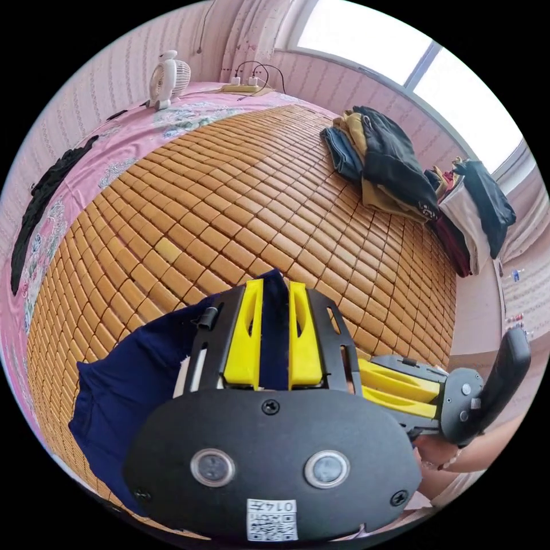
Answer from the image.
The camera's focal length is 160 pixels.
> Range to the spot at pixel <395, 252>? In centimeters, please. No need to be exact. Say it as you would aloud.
thirty centimetres
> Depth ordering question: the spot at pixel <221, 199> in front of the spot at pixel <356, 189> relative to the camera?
yep
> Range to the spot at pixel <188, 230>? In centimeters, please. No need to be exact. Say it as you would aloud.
twenty-two centimetres
